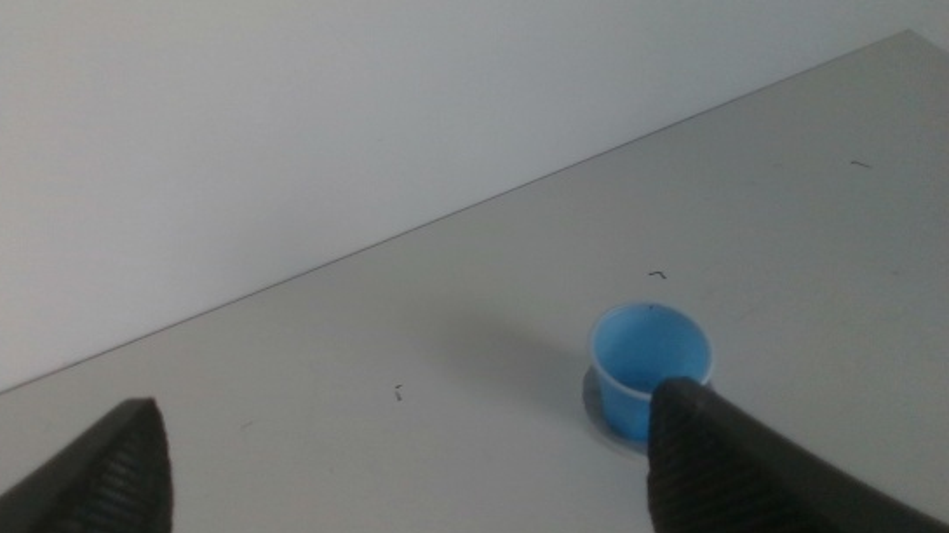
Relative to the gripper, the cup @ (648, 345) is on the right.
In the pointing direction, the distance still to close between the jaws and the cup @ (648, 345) is 0.374 m.
